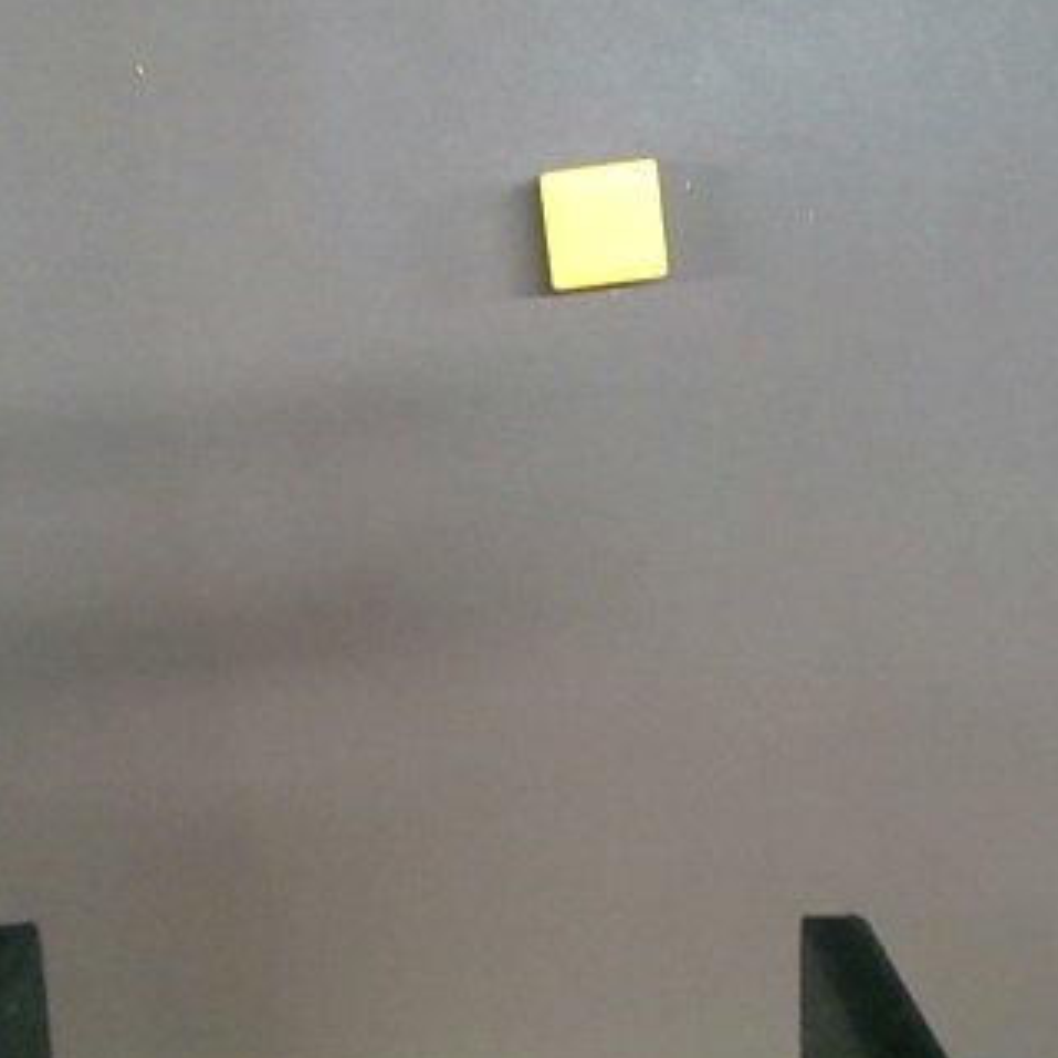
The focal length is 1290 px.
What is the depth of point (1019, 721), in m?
0.637
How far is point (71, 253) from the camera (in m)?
0.604
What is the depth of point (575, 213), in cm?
55.9
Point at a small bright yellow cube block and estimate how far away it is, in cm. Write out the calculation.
Location: (601, 210)
Opposite edges: (597, 168), (612, 283)
Apparent size = sqrt((612 - 597)^2 + (283 - 168)^2) = 116 px
Real size ≈ 5.0 cm
Distance = focal length * real size / apparent size = 1290 * 5.0 / 116 = 55.6 cm
